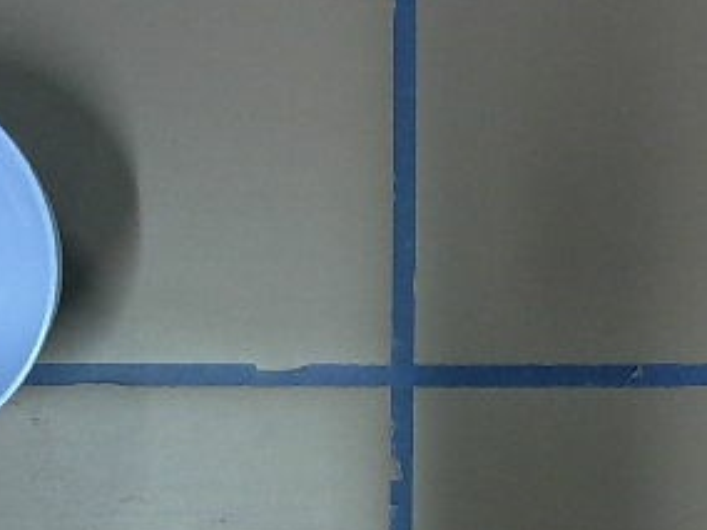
In camera coordinates, point (700, 339) has a depth of 50.0 cm.
In camera coordinates, point (342, 426) has a depth of 50.0 cm.
In camera coordinates, point (143, 11) has a depth of 49.6 cm.
In camera coordinates, point (155, 21) has a depth of 49.6 cm.
In camera coordinates, point (399, 481) has a depth of 50.1 cm.
